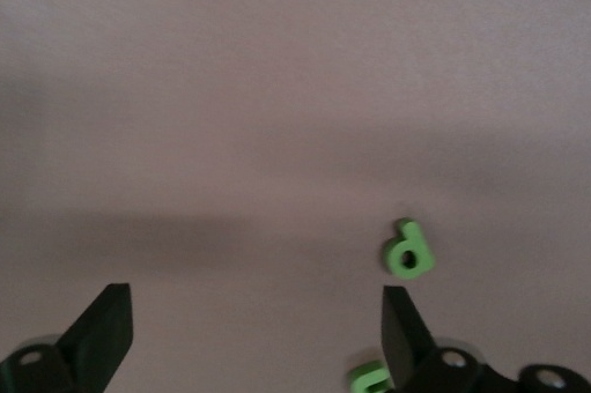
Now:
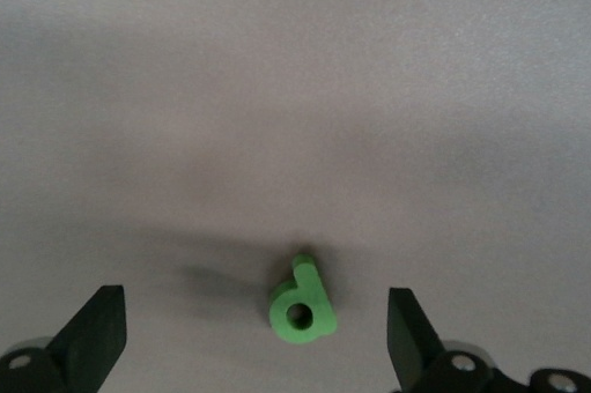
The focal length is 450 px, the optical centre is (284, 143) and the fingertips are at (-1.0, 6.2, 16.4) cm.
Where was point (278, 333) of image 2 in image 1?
[393, 272]
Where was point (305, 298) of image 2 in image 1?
[413, 247]
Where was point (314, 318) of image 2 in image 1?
[418, 260]
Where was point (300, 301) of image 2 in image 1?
[409, 249]
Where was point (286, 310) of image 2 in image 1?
[400, 255]
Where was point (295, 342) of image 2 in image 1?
[405, 278]
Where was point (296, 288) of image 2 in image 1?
[406, 240]
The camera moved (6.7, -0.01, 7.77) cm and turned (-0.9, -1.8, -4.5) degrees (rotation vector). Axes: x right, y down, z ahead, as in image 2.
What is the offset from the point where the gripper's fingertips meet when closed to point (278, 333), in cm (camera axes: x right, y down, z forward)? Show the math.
Same point in image 1: (393, 272)
Lens distortion: small
With the camera's turn undone = (393, 272) rotated by (0.9, 1.8, 4.5) degrees = (397, 274)
Shift in x = 397 − 278 = 119 px
Pixels from centre = 397 − 284 = 113 px
Depth = (focal length × move right − pixels from centre × move ahead) ÷ shift = (450 × 6.7 − 113 × 7.77) ÷ 119 = (3015 − 878.01) ÷ 119 = 2136.99 ÷ 119 = 18.0 cm
Right of the camera = (x − centre x) × depth ÷ focal length = (278 − 284) × 18.0 ÷ 450 = -0.2 cm
Down from the camera = (y − centre y) × depth ÷ focal length = (333 − 143) × 18.0 ÷ 450 = 7.6 cm
Offset = (right, down, depth) − fingertips = (-0.2, 7.6, 18.0) − (-1.0, 6.2, 16.4) = (0.8, 1.4, 1.6) cm
Would closing now pinch that exact spot? maybe
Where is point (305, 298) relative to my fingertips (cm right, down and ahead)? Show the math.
Same point in image 1: (413, 247)
Lens distortion: small
With the camera's turn undone = (413, 247) rotated by (0.9, 1.8, 4.5) degrees = (420, 251)
Shift in x = 420 − 305 = 115 px
Pixels from centre = 420 − 284 = 136 px
Depth = (focal length × move right − pixels from centre × move ahead) ÷ shift = (450 × 6.7 − 136 × 7.77) ÷ 115 = (3015 − 1056.72) ÷ 115 = 1958.28 ÷ 115 = 17.0 cm
Right of the camera = (x − centre x) × depth ÷ focal length = (305 − 284) × 17.0 ÷ 450 = 0.8 cm
Down from the camera = (y − centre y) × depth ÷ focal length = (298 − 143) × 17.0 ÷ 450 = 5.9 cm
Offset = (right, down, depth) − fingertips = (0.8, 5.9, 17.0) − (-1.0, 6.2, 16.4) = (1.8, -0.3, 0.6) cm
Would closing now pinch that exact spot? maybe
